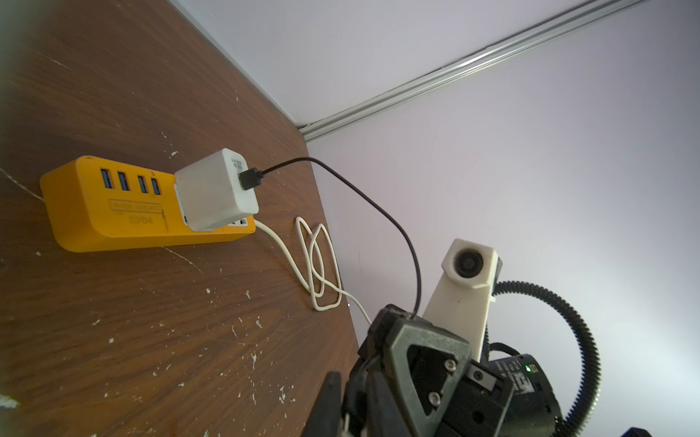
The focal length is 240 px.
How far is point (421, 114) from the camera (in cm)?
62.7
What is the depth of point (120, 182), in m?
0.16
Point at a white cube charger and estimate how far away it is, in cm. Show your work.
Pixel: (216, 193)
Opposite edges: (179, 201), (241, 184)
Apparent size = √((241 − 179)² + (201 − 184)²) = 64 px
Real size ≈ 5.4 cm
Depth = focal length × real size ÷ apparent size = 240 × 5.4 ÷ 64 = 20.2 cm
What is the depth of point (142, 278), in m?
0.18
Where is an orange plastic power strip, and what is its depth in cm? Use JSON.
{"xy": [113, 211], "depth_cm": 14.9}
